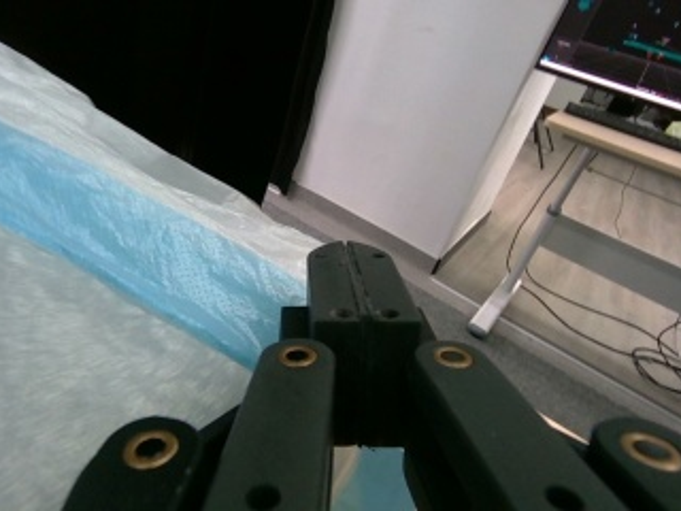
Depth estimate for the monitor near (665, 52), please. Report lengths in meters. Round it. 1.43 meters
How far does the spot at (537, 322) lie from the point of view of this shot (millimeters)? 1817 millimeters
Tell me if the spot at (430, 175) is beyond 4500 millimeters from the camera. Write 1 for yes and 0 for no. 0
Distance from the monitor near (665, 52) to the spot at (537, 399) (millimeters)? 1095 millimeters
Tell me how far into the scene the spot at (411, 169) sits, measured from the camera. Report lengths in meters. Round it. 1.81 meters
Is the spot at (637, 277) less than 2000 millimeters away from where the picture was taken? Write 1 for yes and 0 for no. 1
